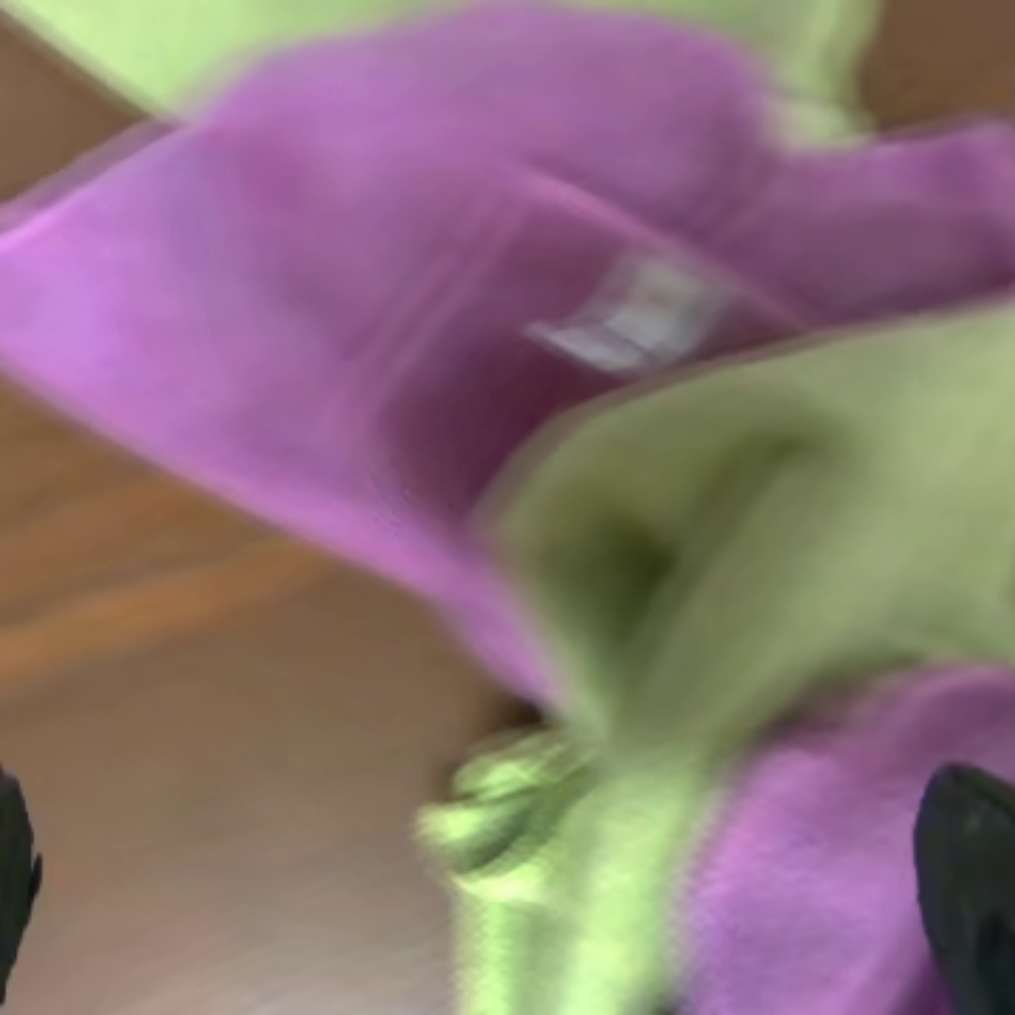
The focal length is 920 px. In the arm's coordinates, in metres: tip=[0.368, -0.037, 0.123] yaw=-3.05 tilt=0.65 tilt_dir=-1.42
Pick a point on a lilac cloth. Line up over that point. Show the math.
Lilac cloth: pixel (272, 291)
Where the gripper would land: (484, 768)
Offset right in the image ≈ -0.052 m
Offset up in the image ≈ 0.112 m
Image right, in the arm's axes = (cos(yaw), sin(yaw)) = (cos(-3.05), sin(-3.05)) = (-0.996, -0.091)
Image up, in the arm's axes = (-sin(yaw), cos(yaw)) = (0.091, -0.996)
Move = offset right × image right + offset up × image up = -0.052 × (-0.996, -0.091) + 0.112 × (0.091, -0.996) = (0.062, -0.107) m
Target = tip + move = (0.368, -0.037) + (0.062, -0.107) = (0.430, -0.144) m
Length of the move = √(0.062² + (-0.107)²) = 0.124 m
Already lined up (within 0.02 m)? 0.124 ≥ 0.02, so no
